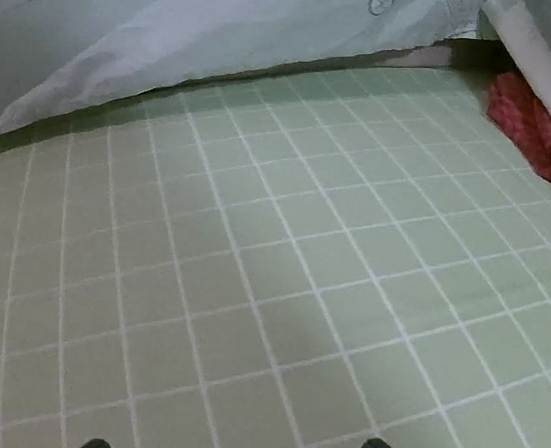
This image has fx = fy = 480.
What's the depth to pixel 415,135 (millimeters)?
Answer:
435 mm
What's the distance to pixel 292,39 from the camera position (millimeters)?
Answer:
440 mm
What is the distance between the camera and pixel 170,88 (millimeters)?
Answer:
501 mm
